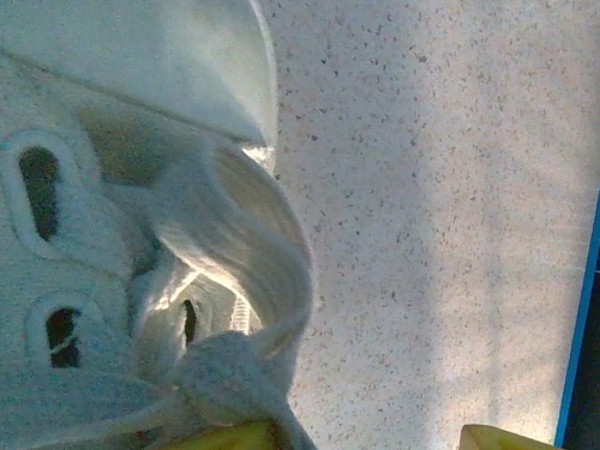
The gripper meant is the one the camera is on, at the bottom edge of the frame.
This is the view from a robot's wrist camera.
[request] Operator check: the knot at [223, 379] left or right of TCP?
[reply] left
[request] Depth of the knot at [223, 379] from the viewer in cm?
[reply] 8.4cm
